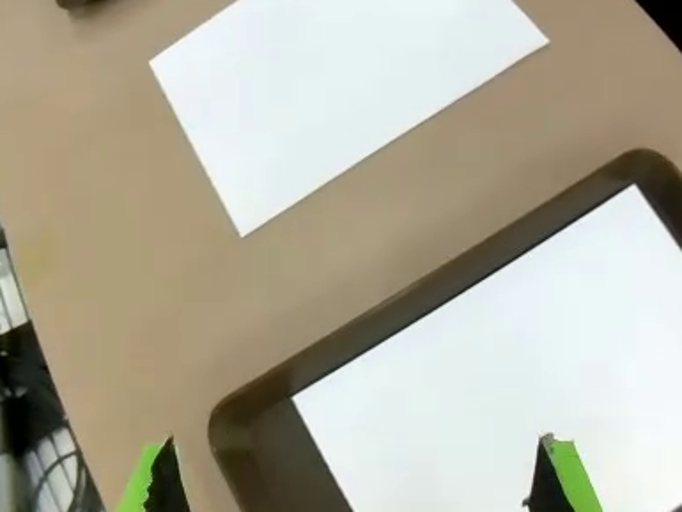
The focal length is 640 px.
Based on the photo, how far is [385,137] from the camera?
49.6 centimetres

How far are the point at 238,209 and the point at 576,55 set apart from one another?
301mm

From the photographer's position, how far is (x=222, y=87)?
54.4 cm

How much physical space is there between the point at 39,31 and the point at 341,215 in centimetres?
42.1

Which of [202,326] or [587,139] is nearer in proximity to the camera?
[587,139]

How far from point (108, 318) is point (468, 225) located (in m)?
0.31

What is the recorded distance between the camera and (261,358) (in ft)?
1.57

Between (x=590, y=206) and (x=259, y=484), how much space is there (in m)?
0.31

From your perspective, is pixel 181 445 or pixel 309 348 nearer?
pixel 309 348

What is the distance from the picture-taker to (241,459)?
0.45 metres

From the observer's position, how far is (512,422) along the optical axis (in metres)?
0.42

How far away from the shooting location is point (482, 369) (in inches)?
17.01

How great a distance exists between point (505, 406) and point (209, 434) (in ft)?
0.69

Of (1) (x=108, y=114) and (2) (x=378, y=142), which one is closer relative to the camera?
(2) (x=378, y=142)

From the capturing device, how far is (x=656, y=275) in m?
0.42

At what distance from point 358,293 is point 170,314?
0.16m

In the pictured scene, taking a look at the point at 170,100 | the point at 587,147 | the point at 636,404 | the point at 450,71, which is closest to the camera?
the point at 636,404

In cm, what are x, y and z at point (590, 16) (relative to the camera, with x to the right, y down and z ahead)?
(20.6, -20.0, 47.9)

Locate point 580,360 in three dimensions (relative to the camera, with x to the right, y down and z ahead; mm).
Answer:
(165, 72, 417)

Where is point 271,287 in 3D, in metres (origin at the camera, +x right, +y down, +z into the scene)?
(-0.053, 0.024, 0.490)

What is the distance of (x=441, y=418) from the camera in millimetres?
431

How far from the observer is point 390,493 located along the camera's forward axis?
1.401 feet

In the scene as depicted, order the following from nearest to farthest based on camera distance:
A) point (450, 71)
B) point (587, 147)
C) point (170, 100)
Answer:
point (587, 147), point (450, 71), point (170, 100)
